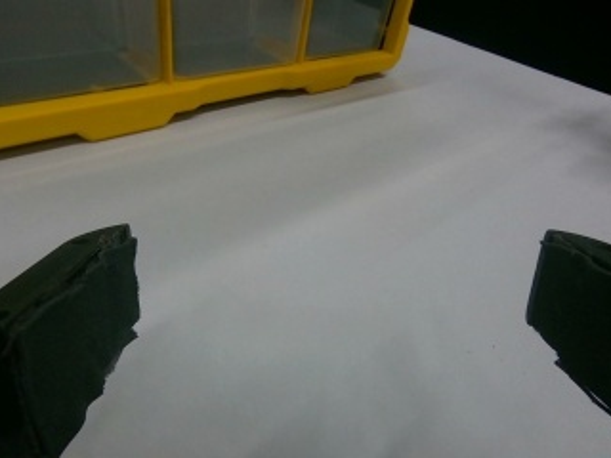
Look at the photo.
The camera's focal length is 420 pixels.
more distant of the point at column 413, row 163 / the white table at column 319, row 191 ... point at column 413, row 163
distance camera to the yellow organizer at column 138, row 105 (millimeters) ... 258
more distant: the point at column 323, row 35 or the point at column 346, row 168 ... point at column 323, row 35
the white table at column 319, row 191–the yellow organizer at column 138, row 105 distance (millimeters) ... 127
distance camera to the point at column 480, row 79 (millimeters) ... 488
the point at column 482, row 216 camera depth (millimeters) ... 262
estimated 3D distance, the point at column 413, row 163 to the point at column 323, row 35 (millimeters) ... 144
